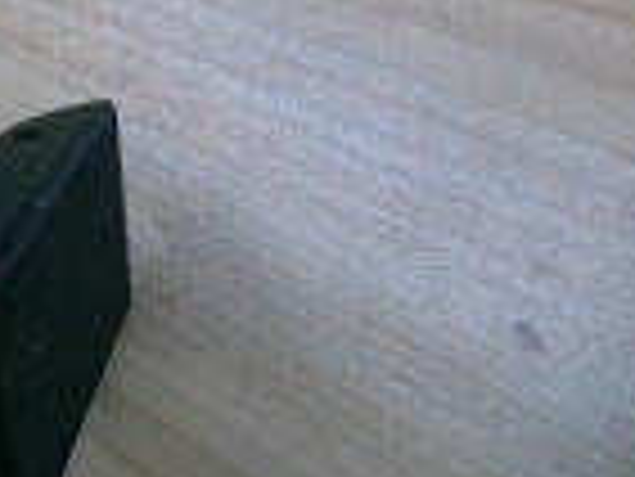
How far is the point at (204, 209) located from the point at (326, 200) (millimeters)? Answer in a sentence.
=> The real-world distance between the point at (204, 209) and the point at (326, 200) is approximately 14 millimetres.
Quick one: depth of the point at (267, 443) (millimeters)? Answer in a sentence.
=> The photo places the point at (267, 443) at a depth of 101 millimetres.
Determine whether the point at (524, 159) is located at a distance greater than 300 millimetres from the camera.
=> Nope
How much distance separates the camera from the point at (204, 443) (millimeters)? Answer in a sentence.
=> As far as I can tell, the point at (204, 443) is 102 millimetres from the camera.
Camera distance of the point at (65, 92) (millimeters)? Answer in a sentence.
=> The z-distance from the camera to the point at (65, 92) is 118 millimetres.
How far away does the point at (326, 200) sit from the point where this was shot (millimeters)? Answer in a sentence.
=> Along the camera's viewing axis, the point at (326, 200) is 111 millimetres out.
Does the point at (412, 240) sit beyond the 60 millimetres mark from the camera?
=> Yep
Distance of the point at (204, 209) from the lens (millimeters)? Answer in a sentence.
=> The point at (204, 209) appears at a camera distance of 111 millimetres.
